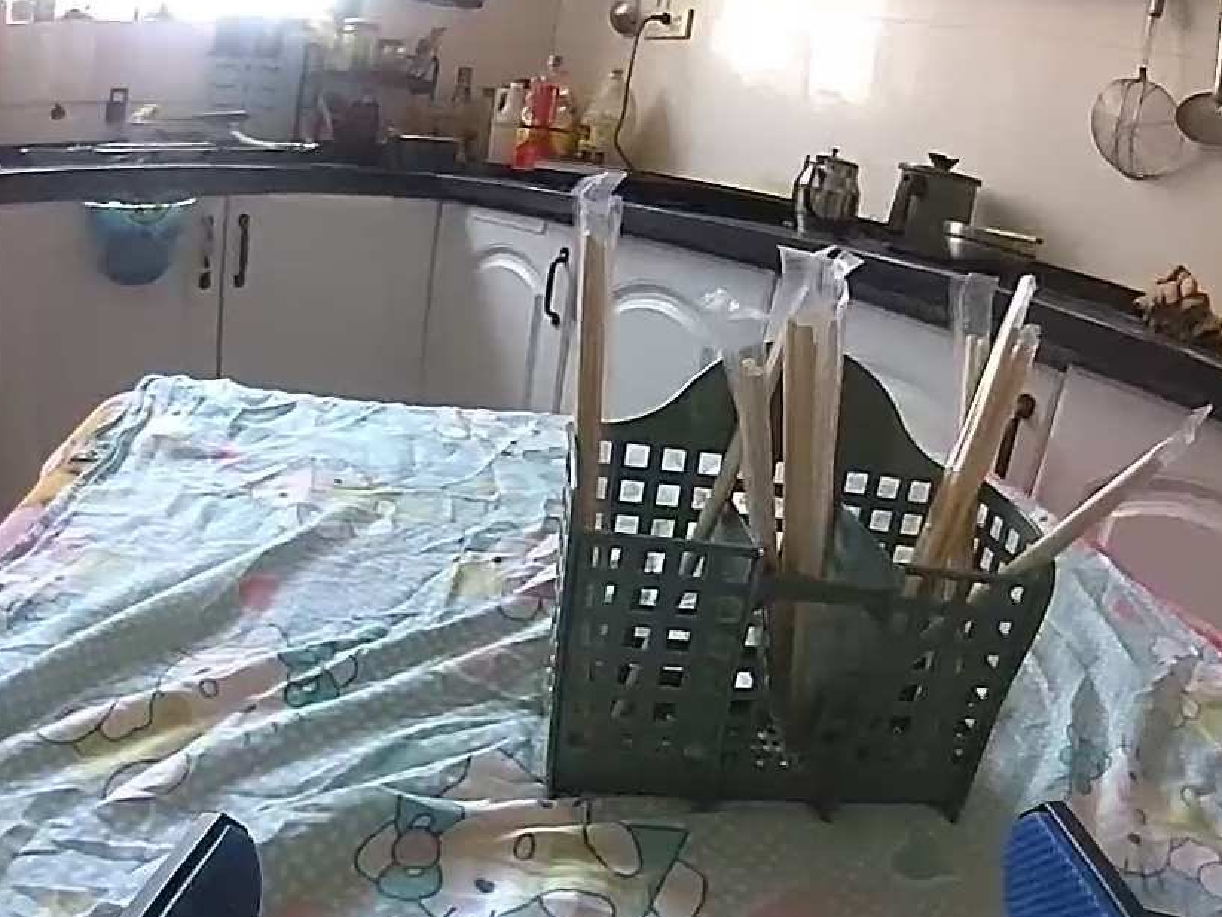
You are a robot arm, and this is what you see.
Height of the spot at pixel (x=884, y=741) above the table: 3 centimetres.
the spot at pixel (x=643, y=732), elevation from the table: 3 centimetres.
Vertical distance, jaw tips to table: 13 centimetres.
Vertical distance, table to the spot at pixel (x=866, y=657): 7 centimetres.
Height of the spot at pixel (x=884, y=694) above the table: 5 centimetres.
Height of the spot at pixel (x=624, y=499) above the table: 9 centimetres.
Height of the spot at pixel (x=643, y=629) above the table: 7 centimetres.
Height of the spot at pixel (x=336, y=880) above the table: 0 centimetres.
